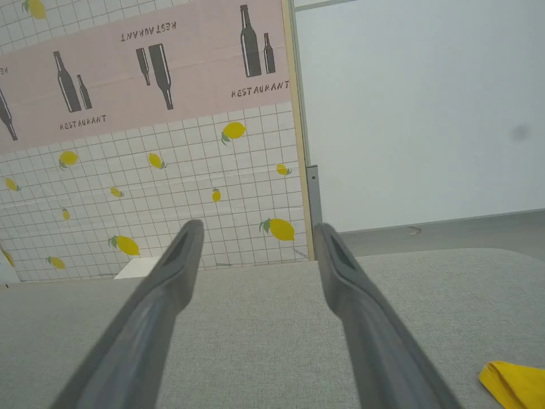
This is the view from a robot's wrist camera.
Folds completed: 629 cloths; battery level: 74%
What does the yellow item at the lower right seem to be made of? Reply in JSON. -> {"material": "fabric"}
From this vantage point, how far off is the spot at (532,383)? Round it. -> 22 cm.
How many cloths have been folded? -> 629 cloths
Distance of pixel (465,314) from the lens? Round it. -> 32 cm, roughly.
how much further back is pixel (95,210) compared to pixel (322,311)
Round it. -> Looks like 65 cm.
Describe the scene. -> Two dark gripper fingers reach over a plain grey surface, with a bright piece of cloth at the lower right. Behind it, on the left, is a gridded sheet printed with lemons, bottles and the word RESTAURANT. A plain white panel stands on the right.
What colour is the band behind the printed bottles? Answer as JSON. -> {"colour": "pink"}
